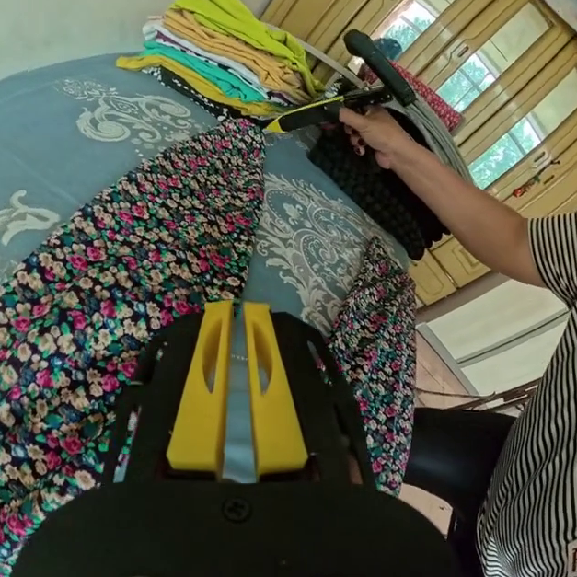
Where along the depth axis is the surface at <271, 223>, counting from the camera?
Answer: 55.0 cm
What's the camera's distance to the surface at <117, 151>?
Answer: 40.2 cm
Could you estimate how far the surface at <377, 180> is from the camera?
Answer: 84.3 cm
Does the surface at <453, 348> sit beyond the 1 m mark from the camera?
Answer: Yes
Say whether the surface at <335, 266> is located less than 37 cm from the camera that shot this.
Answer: No
